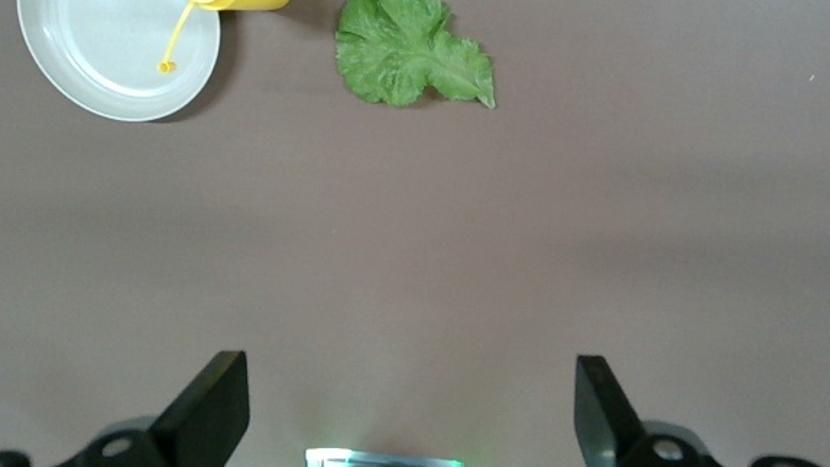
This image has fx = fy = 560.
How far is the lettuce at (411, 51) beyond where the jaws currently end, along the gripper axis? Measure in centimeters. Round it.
40 cm

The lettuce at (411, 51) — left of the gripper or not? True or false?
True

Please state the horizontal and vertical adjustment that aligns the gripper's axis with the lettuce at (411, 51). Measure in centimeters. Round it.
Left 3 cm and up 12 cm

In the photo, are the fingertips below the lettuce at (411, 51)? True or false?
True

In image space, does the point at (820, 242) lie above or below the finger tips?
Above

